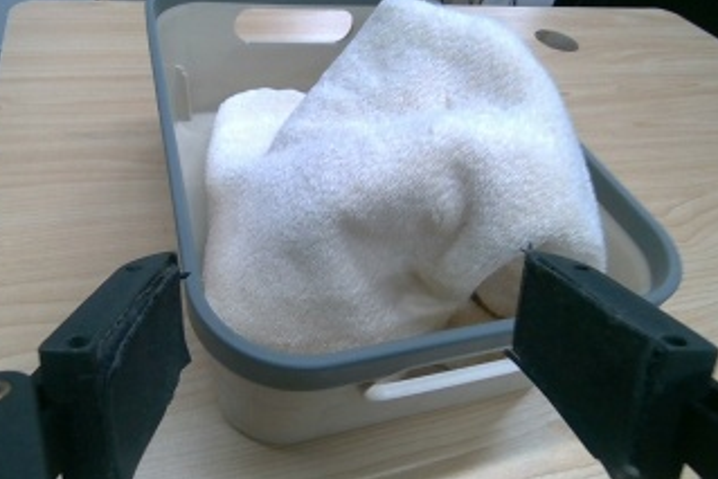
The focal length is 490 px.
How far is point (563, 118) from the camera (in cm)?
18.1
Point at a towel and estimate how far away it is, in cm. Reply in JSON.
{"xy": [390, 178], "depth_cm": 16.7}
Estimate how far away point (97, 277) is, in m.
0.258
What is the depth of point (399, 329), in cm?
20.6
